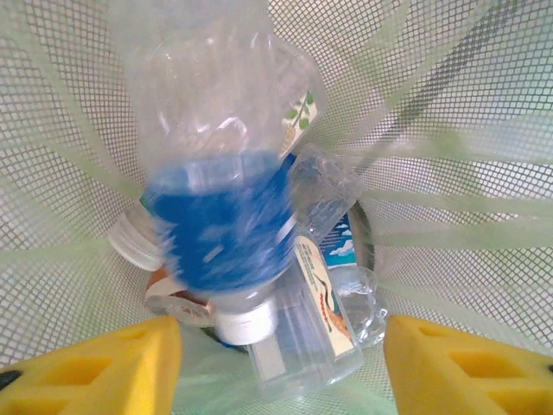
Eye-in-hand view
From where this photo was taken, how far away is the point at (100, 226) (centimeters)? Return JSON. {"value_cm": 19}
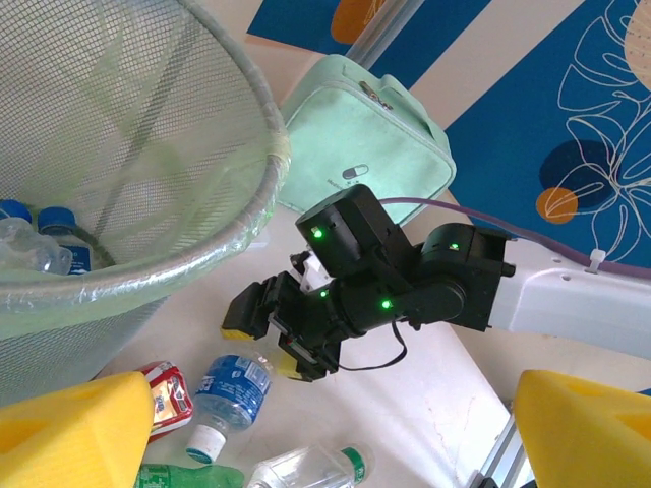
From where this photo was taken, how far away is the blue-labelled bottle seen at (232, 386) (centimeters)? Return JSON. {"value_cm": 37}
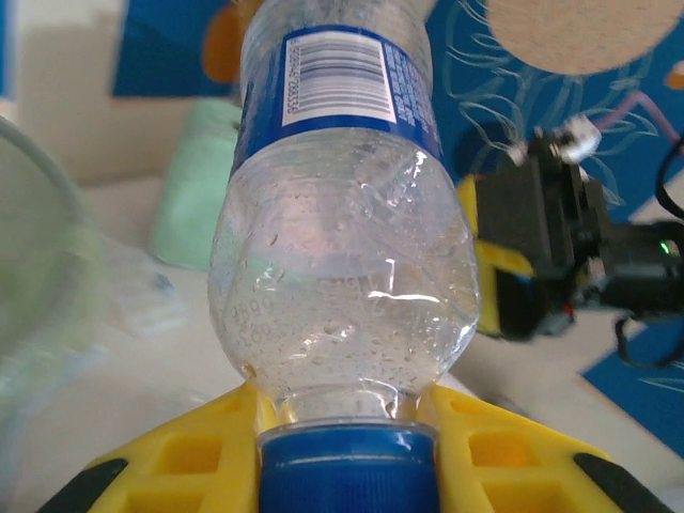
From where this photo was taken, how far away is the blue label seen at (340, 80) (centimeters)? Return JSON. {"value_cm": 10}
